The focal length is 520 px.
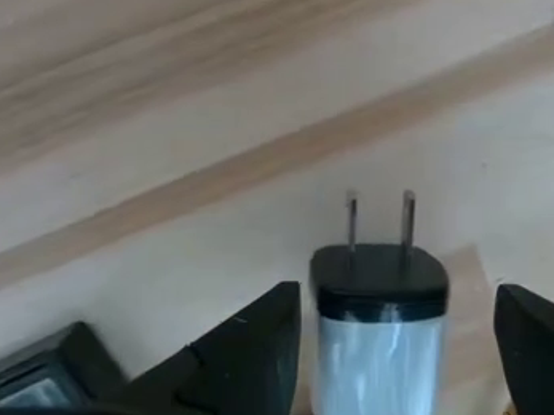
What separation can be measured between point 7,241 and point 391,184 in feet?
0.30

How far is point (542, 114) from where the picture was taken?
0.391ft

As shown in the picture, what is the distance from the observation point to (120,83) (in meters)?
0.12

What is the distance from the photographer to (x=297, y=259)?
12.8 centimetres

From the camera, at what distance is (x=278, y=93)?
4.70 inches

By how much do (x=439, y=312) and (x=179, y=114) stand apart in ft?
0.23

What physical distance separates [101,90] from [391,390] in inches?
3.52

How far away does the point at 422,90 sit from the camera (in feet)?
0.39

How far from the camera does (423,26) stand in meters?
0.12

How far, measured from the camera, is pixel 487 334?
0.437 feet

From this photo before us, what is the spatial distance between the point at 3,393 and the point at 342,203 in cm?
8.7

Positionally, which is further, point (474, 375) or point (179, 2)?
point (474, 375)

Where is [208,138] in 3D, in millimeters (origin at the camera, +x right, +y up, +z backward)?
(-15, 16, -122)

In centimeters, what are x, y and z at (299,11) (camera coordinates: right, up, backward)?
(0.5, 4.3, -11.5)

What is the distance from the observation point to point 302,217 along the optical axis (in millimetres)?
126

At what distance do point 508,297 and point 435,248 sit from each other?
35 mm

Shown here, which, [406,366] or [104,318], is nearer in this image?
[406,366]

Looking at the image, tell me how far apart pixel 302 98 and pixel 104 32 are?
4.4cm

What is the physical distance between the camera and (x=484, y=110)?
0.12 metres

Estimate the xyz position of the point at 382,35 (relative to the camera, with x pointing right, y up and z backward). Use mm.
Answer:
(24, 39, -116)
